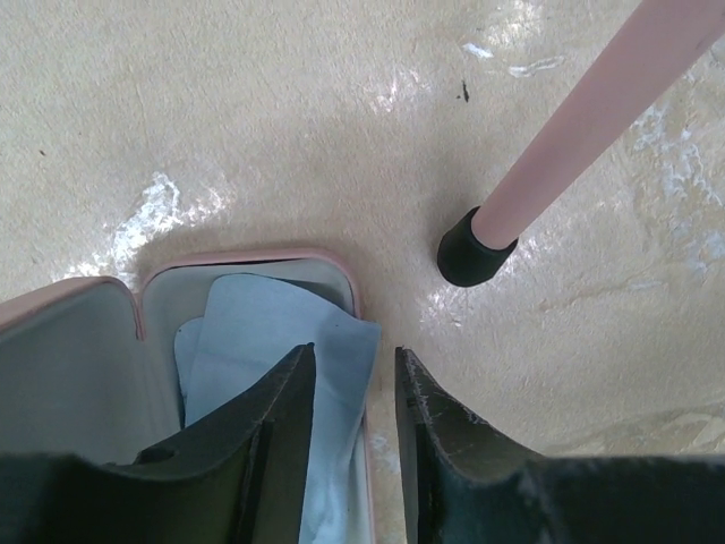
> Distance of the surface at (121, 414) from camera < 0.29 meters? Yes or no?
Yes
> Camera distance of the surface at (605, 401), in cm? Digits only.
17.9
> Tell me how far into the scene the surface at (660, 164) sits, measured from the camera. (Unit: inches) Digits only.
6.2
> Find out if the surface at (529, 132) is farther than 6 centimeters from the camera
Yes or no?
Yes
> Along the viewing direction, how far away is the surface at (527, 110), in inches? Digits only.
6.1
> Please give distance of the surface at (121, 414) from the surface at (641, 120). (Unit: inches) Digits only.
7.3
